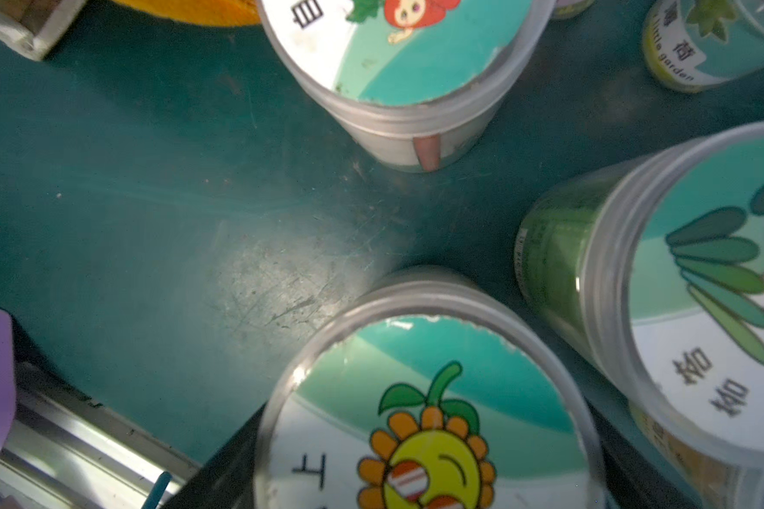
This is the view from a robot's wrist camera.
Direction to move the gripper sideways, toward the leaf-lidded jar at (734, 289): right.
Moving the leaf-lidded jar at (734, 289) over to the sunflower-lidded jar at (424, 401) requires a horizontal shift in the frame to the left.
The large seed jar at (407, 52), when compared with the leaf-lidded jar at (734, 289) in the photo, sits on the left.
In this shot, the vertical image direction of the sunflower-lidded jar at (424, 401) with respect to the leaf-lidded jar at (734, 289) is down.
